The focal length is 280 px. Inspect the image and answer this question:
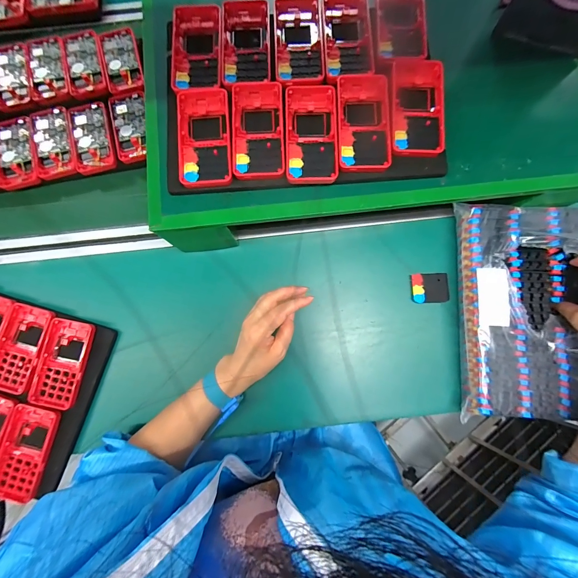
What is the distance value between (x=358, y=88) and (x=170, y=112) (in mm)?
243

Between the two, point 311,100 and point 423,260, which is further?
point 423,260

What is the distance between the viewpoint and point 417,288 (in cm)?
43.1

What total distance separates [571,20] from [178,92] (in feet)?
1.67

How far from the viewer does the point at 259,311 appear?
35.3 cm

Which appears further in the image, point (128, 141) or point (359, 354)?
point (128, 141)

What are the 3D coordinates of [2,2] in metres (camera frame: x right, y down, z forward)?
(-0.544, -0.544, 0.530)

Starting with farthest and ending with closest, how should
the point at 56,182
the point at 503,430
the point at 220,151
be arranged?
the point at 503,430
the point at 56,182
the point at 220,151

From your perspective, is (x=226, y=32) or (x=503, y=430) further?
(x=503, y=430)

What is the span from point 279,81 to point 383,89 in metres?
0.13

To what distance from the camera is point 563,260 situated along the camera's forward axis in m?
0.40

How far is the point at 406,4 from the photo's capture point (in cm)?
37.8

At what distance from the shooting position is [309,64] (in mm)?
365

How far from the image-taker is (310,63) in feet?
1.20

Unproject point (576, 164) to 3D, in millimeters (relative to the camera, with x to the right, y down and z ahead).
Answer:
(370, -161, 359)

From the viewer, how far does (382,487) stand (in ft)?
1.06

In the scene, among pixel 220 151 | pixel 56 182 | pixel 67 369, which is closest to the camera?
pixel 220 151

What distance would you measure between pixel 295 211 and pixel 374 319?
20.6cm

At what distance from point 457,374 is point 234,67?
530mm

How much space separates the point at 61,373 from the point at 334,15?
25.24 inches

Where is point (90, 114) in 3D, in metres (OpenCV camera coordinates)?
(-0.346, -0.302, 0.485)

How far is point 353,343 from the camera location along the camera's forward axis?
1.398ft

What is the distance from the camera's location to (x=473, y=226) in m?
0.41
